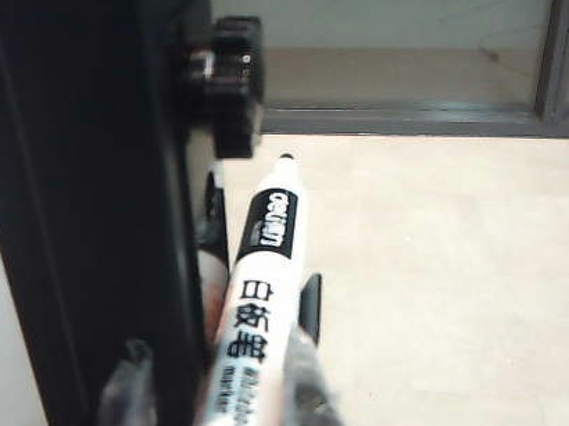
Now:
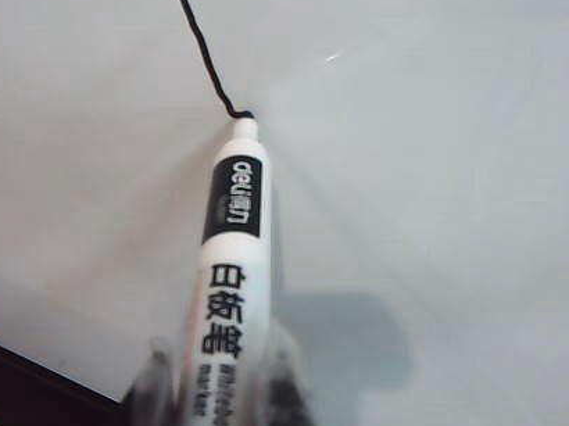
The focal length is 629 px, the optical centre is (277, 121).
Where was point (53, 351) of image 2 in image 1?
out of view
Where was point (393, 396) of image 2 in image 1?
out of view
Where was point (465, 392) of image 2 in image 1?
out of view
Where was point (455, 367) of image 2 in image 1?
out of view
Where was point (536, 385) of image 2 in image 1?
out of view
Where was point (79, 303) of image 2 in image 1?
out of view
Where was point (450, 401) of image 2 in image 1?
out of view
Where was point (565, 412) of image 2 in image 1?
out of view
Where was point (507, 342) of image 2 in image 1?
out of view
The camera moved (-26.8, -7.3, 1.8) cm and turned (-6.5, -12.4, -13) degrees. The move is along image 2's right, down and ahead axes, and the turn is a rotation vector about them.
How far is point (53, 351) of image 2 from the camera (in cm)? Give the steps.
Match in image 1: out of view, so can't triangulate
Depth by eye ~ 29.0 cm
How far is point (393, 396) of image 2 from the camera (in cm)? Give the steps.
Match in image 1: out of view, so can't triangulate
Depth by eye ~ 21.4 cm
